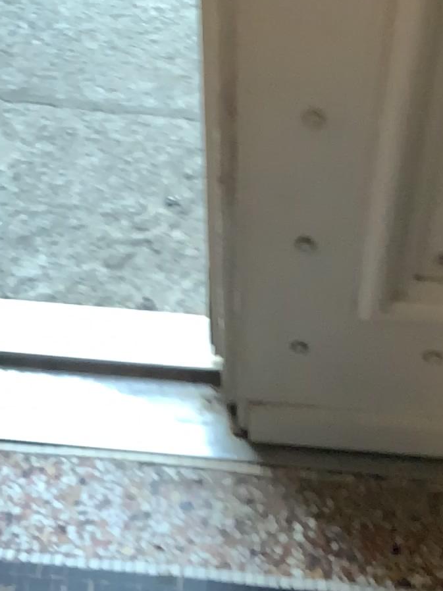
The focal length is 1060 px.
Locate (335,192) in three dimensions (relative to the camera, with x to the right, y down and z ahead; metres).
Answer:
(0.13, -0.12, 1.18)

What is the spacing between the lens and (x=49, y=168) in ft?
6.49

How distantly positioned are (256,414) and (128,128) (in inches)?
30.0

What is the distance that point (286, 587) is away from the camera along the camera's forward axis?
55.2 inches

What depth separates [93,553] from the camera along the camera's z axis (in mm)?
1448

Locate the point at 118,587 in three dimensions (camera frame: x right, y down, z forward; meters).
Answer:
(-0.14, 0.38, 1.41)

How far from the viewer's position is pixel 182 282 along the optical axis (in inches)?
69.8

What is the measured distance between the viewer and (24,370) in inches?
64.7

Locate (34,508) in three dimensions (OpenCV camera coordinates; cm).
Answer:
(-26, 30, 150)

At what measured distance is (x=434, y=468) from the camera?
4.95 ft

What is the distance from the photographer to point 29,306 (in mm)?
1733

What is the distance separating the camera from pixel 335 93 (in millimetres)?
1089

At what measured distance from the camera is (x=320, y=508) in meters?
1.48

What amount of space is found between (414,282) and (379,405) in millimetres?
252
